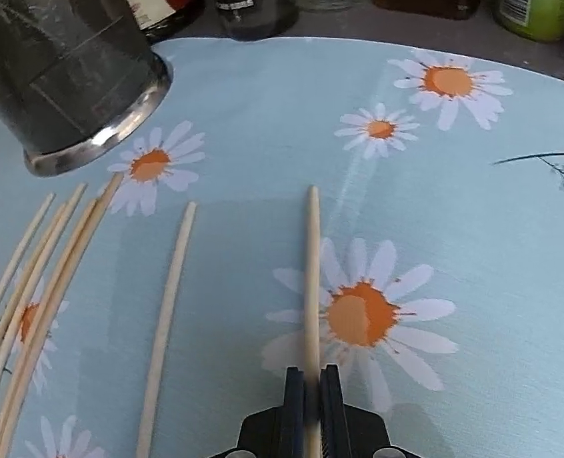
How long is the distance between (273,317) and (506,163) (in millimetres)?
120

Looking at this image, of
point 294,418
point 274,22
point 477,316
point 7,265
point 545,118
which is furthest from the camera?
point 274,22

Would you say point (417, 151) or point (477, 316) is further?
point (417, 151)

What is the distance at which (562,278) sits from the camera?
126 mm

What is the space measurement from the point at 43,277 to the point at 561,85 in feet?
0.958

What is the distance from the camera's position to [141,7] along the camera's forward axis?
262mm

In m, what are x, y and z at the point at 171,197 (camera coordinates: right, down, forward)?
(-0.052, -0.015, 0.188)

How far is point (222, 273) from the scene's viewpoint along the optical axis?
158mm

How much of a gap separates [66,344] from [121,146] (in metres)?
0.117

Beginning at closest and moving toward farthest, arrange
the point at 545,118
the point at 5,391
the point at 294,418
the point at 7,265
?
the point at 294,418, the point at 5,391, the point at 545,118, the point at 7,265

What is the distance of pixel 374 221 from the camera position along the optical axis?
0.157 m

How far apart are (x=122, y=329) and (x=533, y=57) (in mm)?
267

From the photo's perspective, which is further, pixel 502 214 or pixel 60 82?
pixel 60 82

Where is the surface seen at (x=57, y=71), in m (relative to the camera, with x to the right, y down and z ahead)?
(-0.117, -0.085, 0.181)

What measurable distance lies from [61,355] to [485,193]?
191mm

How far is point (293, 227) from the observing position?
163mm

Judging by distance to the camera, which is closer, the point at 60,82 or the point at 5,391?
the point at 5,391

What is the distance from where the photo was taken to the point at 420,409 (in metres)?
0.114

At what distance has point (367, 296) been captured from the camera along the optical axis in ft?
0.459

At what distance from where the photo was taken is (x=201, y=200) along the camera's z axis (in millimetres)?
182

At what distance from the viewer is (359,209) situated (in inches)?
6.36

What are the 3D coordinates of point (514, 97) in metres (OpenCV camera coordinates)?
(0.118, -0.072, 0.181)

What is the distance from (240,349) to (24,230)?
15.7cm
